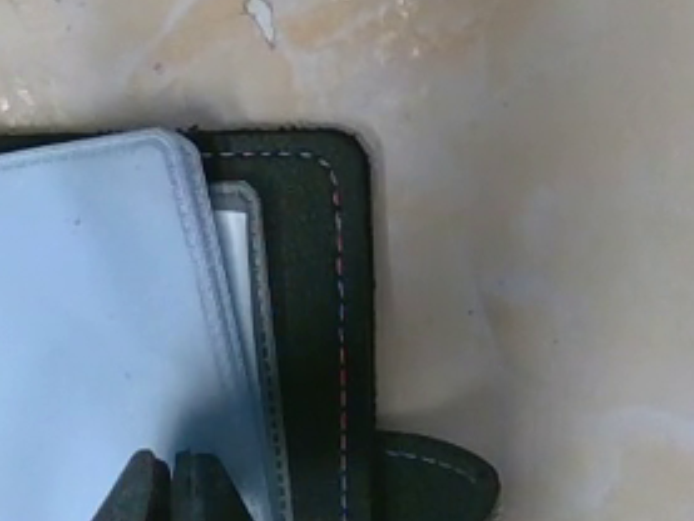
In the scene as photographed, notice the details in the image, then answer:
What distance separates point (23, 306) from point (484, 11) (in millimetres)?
73

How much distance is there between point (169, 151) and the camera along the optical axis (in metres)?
0.137

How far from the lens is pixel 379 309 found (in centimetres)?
14.3

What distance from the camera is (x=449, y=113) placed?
0.134 m

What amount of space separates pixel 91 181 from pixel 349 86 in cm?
3.6

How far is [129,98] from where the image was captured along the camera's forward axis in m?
0.143

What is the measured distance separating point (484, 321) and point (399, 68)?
0.033 meters

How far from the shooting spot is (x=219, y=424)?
5.71 inches

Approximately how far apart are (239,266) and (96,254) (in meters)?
0.020

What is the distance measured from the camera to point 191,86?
14.0cm

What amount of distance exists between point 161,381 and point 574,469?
5.5 cm

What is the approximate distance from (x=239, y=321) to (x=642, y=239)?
5.0 centimetres

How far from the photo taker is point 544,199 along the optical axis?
134 millimetres

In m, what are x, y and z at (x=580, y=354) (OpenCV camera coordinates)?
(0.028, 0.012, 0.138)

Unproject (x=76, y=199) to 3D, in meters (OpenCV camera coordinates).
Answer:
(-0.036, -0.008, 0.142)

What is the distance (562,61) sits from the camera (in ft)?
0.423

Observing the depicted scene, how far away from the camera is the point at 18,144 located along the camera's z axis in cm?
14.8

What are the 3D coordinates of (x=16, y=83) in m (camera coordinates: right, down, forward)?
(-0.046, -0.024, 0.146)
